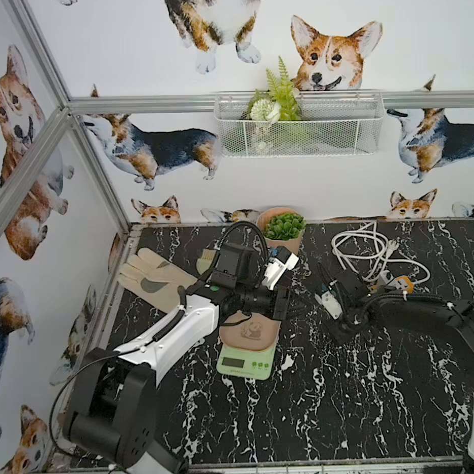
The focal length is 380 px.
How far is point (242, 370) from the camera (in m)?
0.901
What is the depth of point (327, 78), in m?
0.926
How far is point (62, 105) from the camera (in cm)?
91.9
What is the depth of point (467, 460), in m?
0.679
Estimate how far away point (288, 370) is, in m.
0.922
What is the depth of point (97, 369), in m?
0.456
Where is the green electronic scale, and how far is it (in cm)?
(231, 361), 91.4 cm
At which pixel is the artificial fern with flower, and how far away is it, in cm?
(278, 103), 83.3 cm
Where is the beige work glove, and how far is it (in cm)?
(149, 276), 109.0 cm
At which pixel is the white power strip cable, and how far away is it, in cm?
(365, 250), 117.3 cm
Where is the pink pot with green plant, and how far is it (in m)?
(281, 226), 1.044 m
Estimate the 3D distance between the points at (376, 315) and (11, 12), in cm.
94.5
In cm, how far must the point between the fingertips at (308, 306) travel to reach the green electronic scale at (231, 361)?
25.3
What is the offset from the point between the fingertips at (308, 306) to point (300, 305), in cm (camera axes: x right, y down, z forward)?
-1.6, 0.0, 1.1
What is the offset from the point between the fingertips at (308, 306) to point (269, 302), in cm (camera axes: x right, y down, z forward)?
-7.9, -1.5, -6.3
